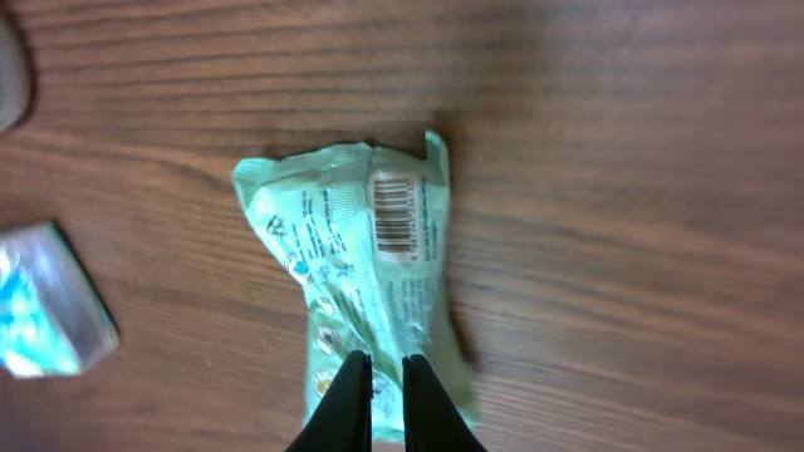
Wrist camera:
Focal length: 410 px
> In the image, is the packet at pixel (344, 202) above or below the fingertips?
Above.
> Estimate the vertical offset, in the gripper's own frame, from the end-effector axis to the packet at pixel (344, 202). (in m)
Up: 0.024 m.
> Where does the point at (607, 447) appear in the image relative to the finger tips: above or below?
Below.
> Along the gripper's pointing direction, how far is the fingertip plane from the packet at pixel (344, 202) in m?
0.048 m.
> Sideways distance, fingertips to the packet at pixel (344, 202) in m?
Left: 0.017 m.
